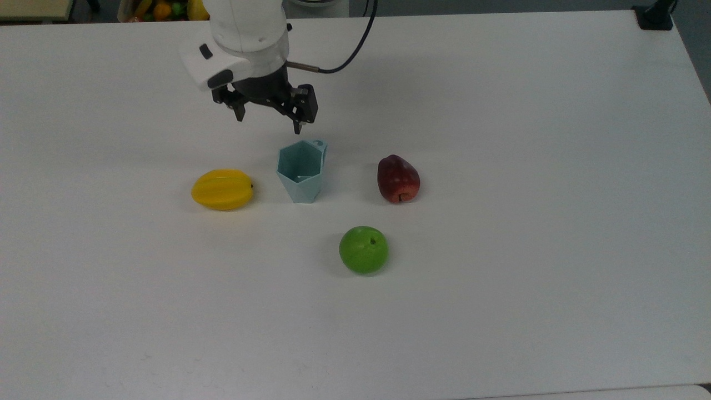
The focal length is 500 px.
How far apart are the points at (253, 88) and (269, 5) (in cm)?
14.0
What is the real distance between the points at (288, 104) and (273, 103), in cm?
3.1
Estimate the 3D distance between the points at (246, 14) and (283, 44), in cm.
8.4
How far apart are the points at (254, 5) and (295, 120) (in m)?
0.24
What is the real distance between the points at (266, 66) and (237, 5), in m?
0.10
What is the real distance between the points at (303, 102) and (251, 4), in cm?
19.6
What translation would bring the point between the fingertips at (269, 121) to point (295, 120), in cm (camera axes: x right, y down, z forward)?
4.6, 0.5, -4.6
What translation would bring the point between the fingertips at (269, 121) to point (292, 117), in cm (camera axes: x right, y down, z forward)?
4.2, 0.2, -5.1
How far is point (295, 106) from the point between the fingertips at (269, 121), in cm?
6.7
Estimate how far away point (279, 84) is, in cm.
65.7
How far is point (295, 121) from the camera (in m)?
0.74
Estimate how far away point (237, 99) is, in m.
0.71
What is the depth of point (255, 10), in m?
0.52
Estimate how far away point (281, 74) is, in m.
0.65
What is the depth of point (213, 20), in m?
0.54
